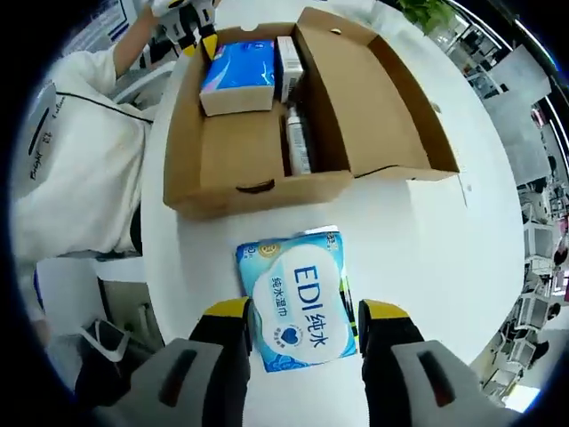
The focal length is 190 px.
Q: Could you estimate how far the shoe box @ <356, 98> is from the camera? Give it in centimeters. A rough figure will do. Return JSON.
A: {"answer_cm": 17}
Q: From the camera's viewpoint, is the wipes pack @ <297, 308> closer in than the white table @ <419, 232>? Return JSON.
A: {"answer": true}
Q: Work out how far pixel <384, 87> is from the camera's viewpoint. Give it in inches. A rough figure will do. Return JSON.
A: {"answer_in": 8}
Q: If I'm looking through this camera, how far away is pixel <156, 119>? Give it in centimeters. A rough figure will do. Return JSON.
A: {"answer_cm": 22}
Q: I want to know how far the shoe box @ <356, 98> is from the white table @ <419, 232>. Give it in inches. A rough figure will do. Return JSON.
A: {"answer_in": 8}
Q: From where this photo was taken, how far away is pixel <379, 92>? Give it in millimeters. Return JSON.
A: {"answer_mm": 191}
